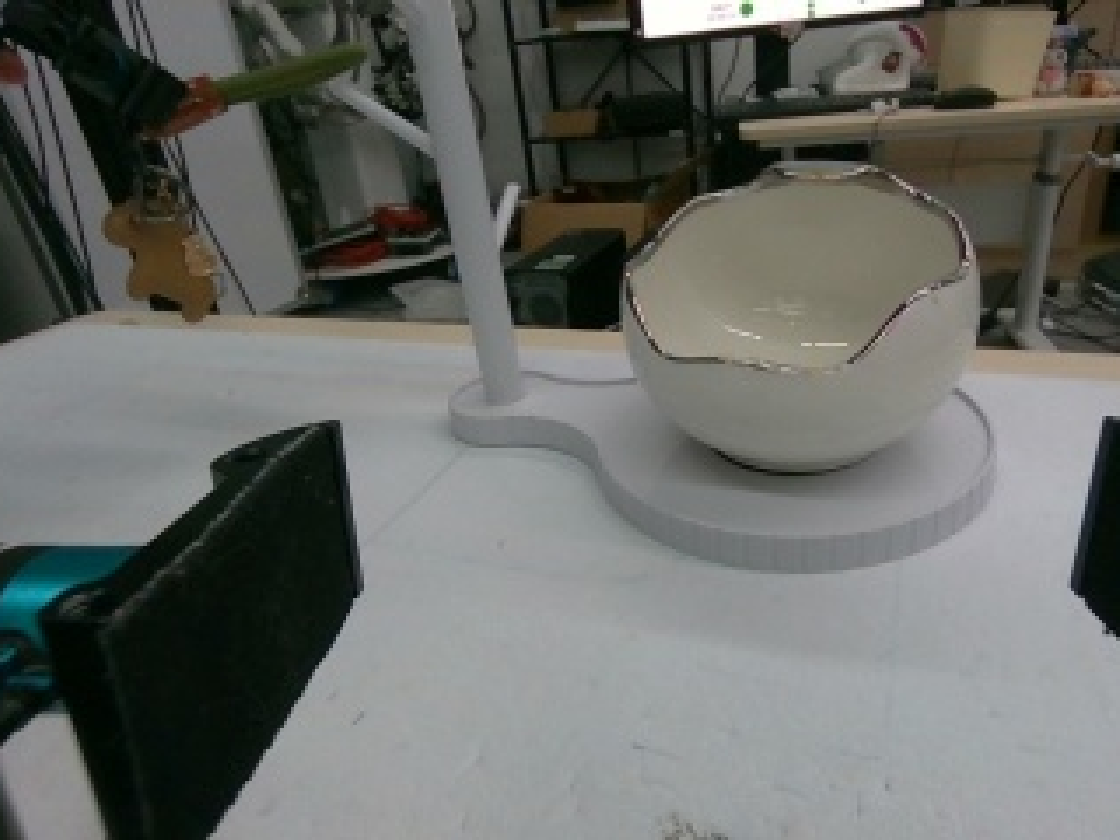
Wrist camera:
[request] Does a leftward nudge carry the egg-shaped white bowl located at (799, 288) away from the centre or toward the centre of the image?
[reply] toward the centre
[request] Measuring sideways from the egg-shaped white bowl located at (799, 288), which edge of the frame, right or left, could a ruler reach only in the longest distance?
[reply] left
